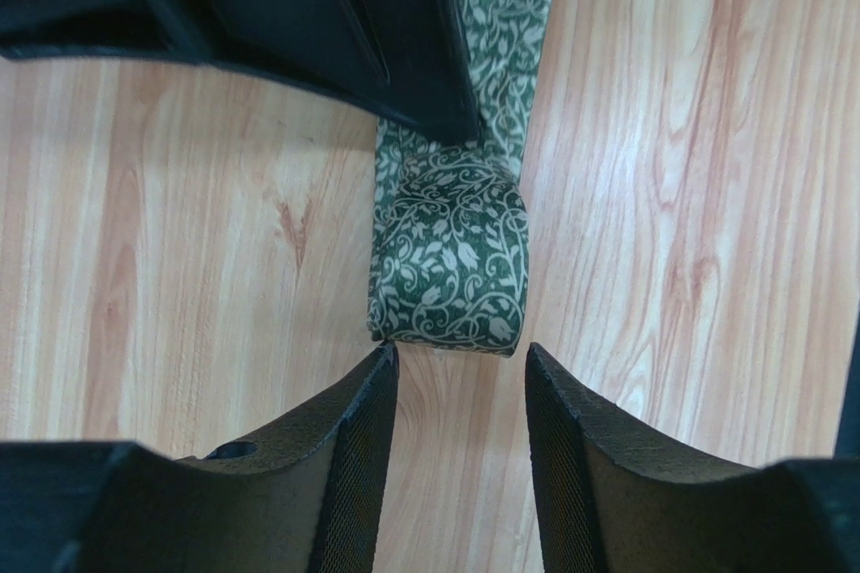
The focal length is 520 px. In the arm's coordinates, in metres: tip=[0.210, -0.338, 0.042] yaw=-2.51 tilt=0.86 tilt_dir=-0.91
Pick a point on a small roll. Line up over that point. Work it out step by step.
Small roll: at (453, 256)
Where the gripper would land: (465, 343)
Gap right in the image ≈ -0.001 m
Gap up in the image ≈ 0.028 m
Image right, in the arm's axes = (cos(yaw), sin(yaw)) = (cos(-2.51), sin(-2.51)) = (-0.807, -0.590)
Image up, in the arm's axes = (-sin(yaw), cos(yaw)) = (0.590, -0.807)
Move = gap right × image right + gap up × image up = -0.001 × (-0.807, -0.590) + 0.028 × (0.590, -0.807) = (0.017, -0.022) m
Goal = tip + move = (0.210, -0.338) + (0.017, -0.022) = (0.227, -0.360) m
Length of the move = √(0.017² + (-0.022)²) = 0.028 m
Already lined up (within 0.02 m)? 0.028 ≥ 0.02, so no
